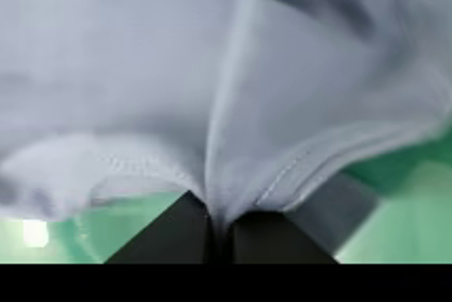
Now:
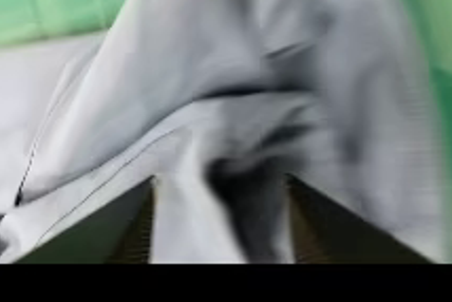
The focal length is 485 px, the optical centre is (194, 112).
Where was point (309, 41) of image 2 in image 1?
out of view
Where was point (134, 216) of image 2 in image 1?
on the gripper
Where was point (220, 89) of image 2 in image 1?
out of view
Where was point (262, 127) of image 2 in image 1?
out of view
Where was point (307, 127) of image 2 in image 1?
out of view
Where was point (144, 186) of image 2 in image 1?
on the gripper
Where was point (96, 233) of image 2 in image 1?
on the gripper
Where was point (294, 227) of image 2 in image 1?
on the gripper
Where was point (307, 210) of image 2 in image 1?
on the gripper
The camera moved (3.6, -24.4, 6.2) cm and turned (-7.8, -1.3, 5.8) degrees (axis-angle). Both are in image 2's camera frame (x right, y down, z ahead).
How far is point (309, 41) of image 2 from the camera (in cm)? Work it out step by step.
In image 1: out of view, so can't triangulate
Depth by eye ≈ 22.3 cm
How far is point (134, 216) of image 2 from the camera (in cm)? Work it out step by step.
In image 1: it moves with the camera, so can't triangulate
Depth by eye ≈ 15.9 cm
